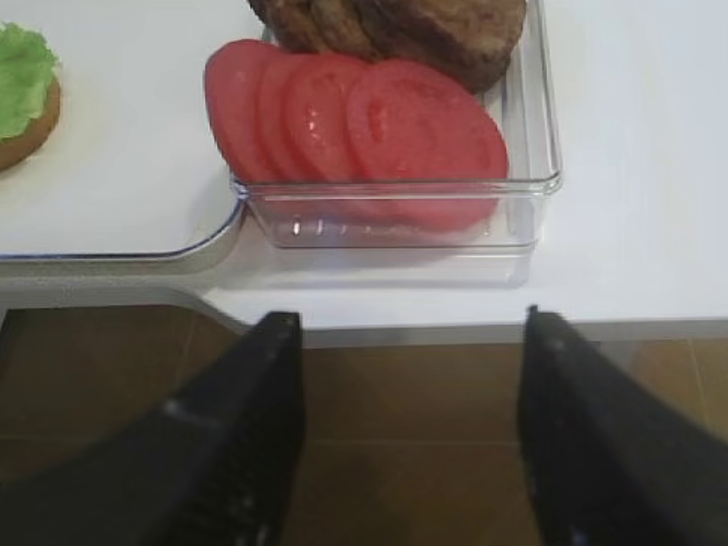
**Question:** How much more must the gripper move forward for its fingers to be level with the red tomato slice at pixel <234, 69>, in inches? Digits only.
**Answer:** 7.9

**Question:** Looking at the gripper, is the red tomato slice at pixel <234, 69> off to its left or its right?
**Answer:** left

